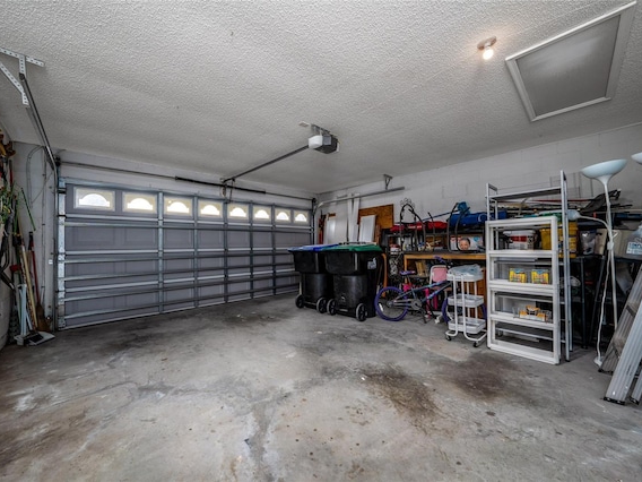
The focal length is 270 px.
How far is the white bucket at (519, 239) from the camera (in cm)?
331.1
